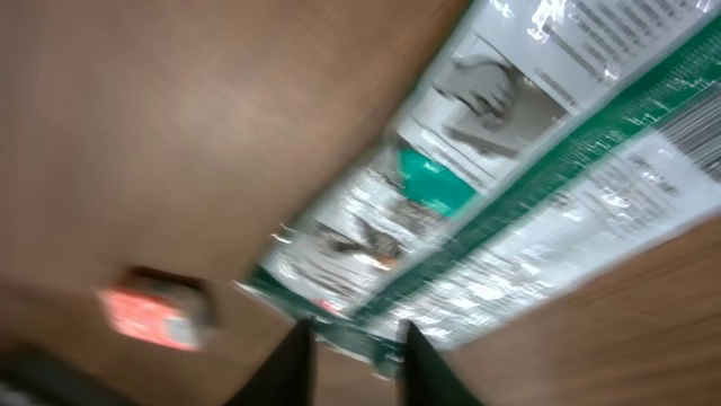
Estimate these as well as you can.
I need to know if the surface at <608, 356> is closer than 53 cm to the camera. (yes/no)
yes
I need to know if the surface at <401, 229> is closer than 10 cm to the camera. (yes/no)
no
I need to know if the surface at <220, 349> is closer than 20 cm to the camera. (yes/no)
no
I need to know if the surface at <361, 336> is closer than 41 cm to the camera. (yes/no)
yes
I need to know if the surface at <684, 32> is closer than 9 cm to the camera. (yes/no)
no
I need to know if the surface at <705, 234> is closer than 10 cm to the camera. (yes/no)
no
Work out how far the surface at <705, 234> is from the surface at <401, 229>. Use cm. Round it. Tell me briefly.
Around 14 cm.
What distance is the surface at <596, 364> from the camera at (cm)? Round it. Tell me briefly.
23 cm or so.
